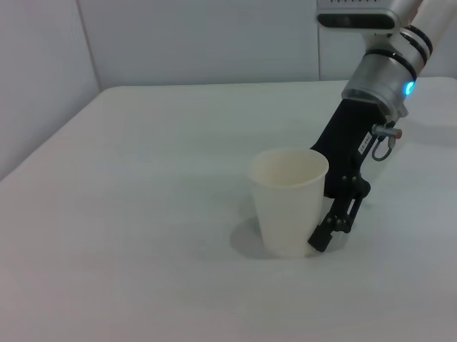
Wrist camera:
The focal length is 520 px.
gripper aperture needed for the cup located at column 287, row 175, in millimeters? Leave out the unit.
59
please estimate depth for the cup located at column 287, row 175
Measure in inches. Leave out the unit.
18.3
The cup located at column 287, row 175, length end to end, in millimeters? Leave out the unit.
98
